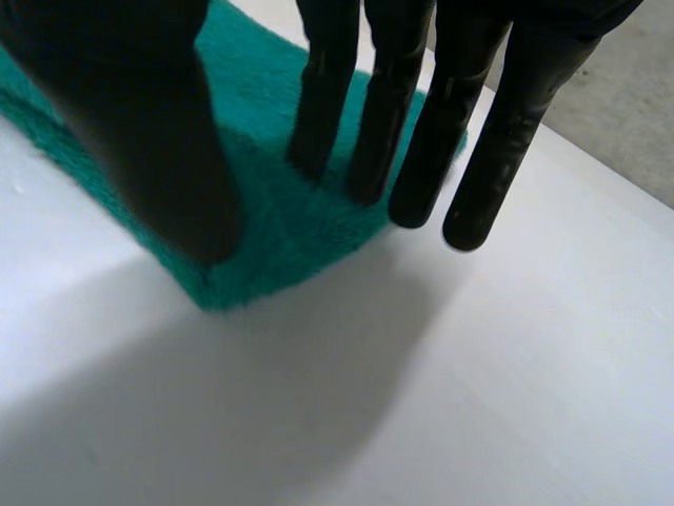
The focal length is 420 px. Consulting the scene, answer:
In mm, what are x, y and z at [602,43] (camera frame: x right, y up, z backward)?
(342, 261, -521)

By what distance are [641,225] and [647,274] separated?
0.506 feet

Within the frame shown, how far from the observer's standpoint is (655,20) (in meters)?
0.486

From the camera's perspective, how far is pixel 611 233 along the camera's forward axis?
0.364 m

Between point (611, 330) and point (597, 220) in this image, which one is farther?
point (597, 220)

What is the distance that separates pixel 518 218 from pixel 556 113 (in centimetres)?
35.0

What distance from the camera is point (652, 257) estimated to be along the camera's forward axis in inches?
13.73

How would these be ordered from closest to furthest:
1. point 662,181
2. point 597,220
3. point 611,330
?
point 611,330 → point 597,220 → point 662,181

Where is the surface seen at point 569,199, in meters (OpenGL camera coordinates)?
(0.227, 0.048, -0.396)

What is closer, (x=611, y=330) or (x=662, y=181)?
(x=611, y=330)

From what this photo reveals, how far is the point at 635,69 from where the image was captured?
1.674 ft

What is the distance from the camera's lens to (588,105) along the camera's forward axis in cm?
55.0

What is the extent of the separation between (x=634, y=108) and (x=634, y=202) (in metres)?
0.132

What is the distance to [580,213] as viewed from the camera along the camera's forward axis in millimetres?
376

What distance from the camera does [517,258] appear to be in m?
0.256

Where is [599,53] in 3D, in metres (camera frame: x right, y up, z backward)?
(0.341, 0.251, -0.525)

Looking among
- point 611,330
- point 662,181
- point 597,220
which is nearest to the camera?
point 611,330

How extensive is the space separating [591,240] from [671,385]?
0.464 ft

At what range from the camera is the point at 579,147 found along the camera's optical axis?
0.569 m

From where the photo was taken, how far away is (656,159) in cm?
52.8

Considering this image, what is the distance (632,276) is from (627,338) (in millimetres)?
89

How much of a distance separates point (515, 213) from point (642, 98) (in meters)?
0.352
